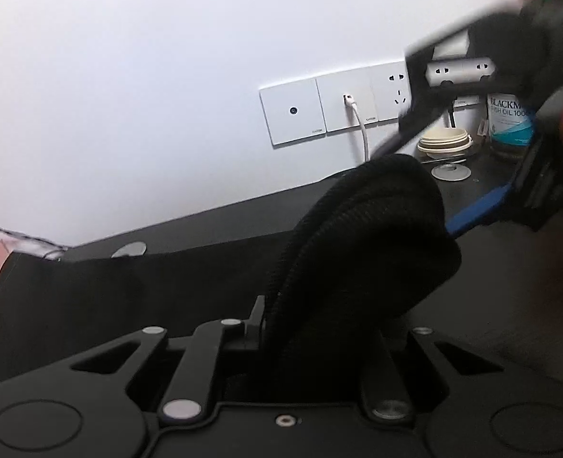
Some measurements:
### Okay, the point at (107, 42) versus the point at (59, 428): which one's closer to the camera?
The point at (59, 428).

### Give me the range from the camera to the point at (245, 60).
51.5cm.

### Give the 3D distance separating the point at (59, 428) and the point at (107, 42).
60.6cm.

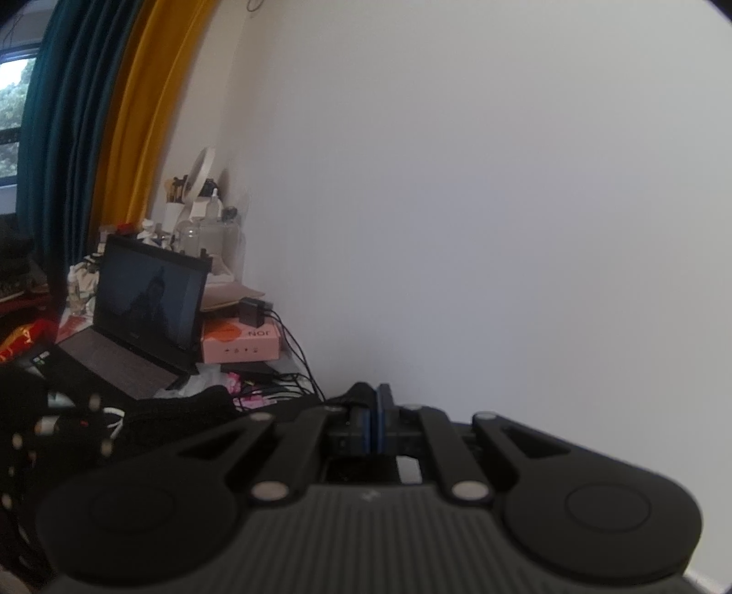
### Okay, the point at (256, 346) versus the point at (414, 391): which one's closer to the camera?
The point at (414, 391).

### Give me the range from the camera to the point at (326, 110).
65.6cm.

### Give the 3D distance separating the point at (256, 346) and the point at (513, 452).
72.1cm.

